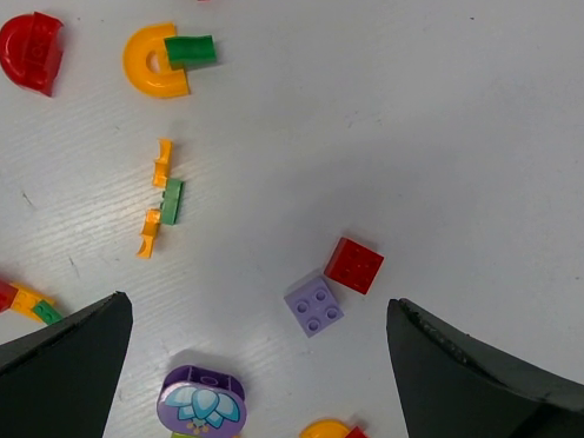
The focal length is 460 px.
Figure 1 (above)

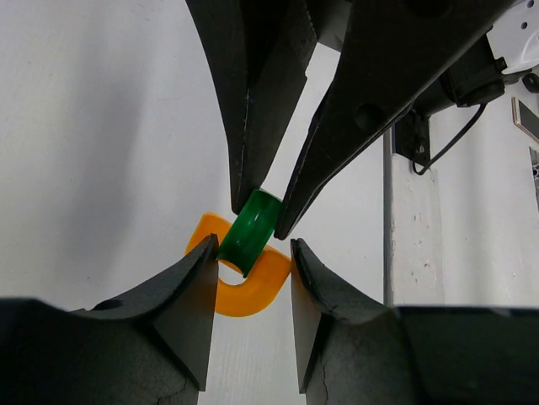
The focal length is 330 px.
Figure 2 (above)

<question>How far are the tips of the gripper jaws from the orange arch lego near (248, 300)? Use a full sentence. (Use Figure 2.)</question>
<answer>The gap from the gripper tips to the orange arch lego near (248, 300) is around 1.0 inches.</answer>
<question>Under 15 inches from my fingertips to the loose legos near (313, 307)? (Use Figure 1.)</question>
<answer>Yes</answer>
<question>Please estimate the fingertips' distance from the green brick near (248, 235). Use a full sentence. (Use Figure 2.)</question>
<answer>From the end effector fingertips to the green brick near (248, 235) it is 0.8 inches.</answer>
